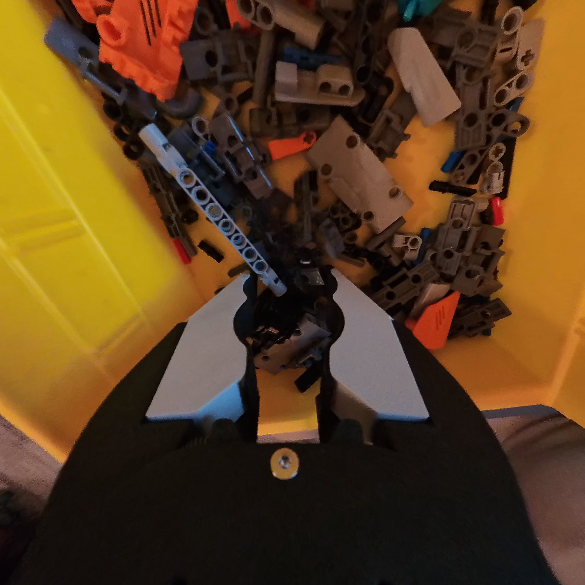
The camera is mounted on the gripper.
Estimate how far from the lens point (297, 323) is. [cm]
About 15 cm.
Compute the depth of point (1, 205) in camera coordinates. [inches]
About 3 in.
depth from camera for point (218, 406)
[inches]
About 3 in.
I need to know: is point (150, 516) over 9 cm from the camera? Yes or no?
No.
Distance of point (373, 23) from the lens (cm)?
About 9 cm.
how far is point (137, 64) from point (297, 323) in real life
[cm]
About 13 cm.
